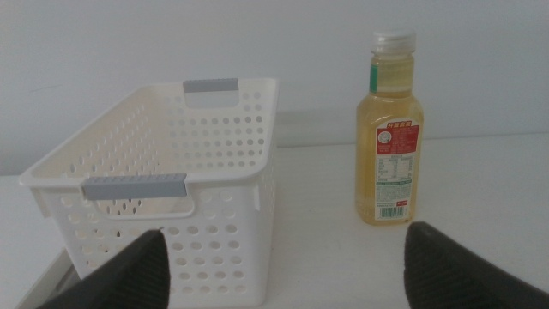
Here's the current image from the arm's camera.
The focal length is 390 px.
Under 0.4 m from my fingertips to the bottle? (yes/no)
yes

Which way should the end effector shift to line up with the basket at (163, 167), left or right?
left

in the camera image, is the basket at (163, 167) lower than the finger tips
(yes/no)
no

